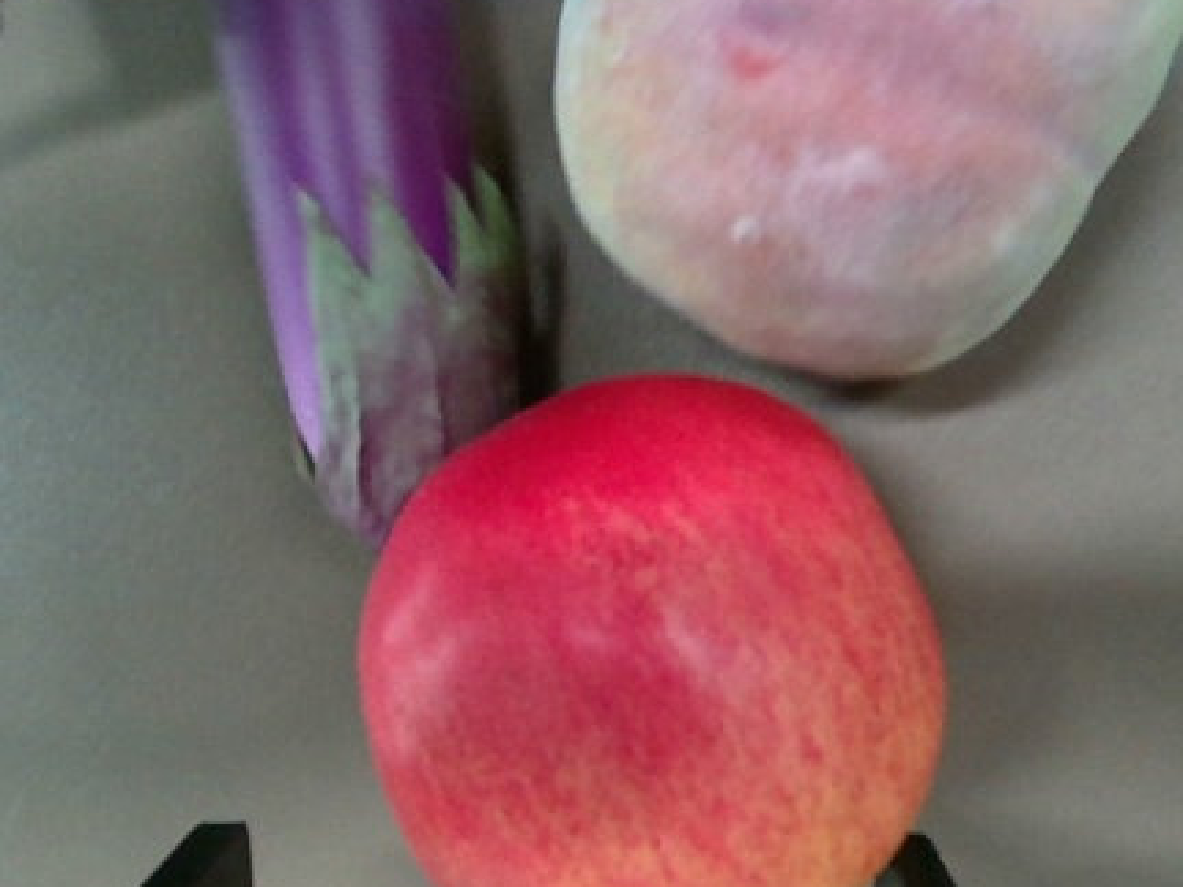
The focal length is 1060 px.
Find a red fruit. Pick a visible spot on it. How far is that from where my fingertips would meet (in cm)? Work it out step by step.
Where the fingertips would meet: pixel (572, 852), depth ≈ 16.4 cm
Red fruit: pixel (650, 669), depth ≈ 11.5 cm
Forward = object depth − fingertip depth = 11.5 − 16.4 = -4.9 cm
Right of the fingertips ≈ 1.2 cm
Down from the fingertips ≈ -3.8 cm
Total distance = √(forward² + right² + down²) = √((-4.9)² + 1.2² + (-3.8)²) = 6.3 cm
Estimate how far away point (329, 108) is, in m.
0.16
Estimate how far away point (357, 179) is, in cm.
15.7
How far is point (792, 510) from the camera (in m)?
0.12
